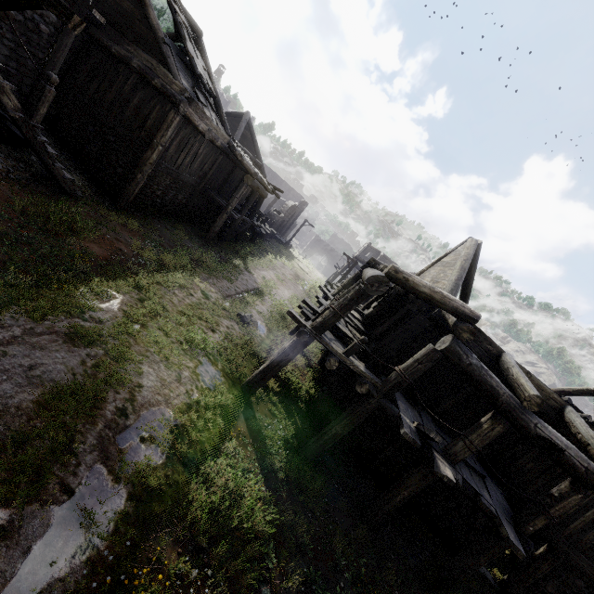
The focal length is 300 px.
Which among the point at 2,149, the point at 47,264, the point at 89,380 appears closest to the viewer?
the point at 89,380

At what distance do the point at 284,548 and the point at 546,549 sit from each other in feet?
30.6

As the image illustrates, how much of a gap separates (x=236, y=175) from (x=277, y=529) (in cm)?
1975

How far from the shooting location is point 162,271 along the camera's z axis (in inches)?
408

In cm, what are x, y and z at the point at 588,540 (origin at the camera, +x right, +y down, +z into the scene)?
(881, 735, 896)

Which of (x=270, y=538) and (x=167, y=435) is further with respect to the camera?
(x=270, y=538)

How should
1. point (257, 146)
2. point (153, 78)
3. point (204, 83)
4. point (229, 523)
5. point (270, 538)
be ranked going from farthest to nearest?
point (257, 146), point (204, 83), point (153, 78), point (270, 538), point (229, 523)

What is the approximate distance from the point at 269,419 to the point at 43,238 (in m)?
7.78

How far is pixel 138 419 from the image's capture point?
206 inches

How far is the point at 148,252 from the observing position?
10.8m

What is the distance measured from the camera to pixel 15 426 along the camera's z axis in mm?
3936

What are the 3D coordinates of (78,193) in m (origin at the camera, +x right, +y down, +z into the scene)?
(-7.72, -3.66, 10.49)

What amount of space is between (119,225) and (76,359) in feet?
25.1

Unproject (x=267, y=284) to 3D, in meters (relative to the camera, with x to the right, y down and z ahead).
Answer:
(-1.86, -0.80, 18.94)

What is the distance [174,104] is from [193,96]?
143 cm

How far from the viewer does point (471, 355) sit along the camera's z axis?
719cm

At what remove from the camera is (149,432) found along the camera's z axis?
5.20 m

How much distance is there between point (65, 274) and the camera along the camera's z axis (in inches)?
279

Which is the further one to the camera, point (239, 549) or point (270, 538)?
point (270, 538)

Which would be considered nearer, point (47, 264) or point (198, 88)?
point (47, 264)

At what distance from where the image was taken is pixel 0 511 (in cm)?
321

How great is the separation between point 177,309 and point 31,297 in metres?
3.82

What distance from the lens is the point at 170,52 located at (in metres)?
11.8
